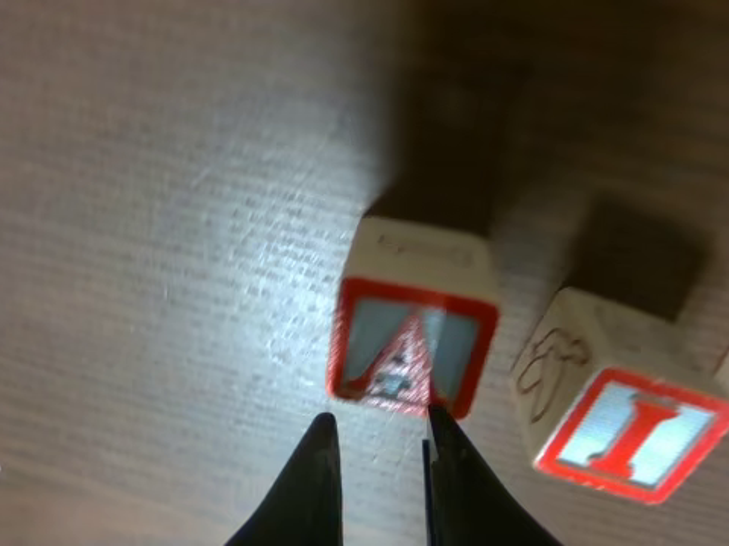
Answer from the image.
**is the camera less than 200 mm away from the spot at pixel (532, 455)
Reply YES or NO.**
YES

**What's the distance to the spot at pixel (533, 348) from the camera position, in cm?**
11.9 cm

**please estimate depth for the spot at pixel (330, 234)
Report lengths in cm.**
11.6 cm

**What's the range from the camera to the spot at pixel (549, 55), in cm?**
9.5 cm

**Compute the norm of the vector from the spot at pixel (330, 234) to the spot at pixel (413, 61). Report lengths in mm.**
42 mm

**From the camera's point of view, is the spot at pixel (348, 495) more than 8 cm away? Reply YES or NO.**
YES

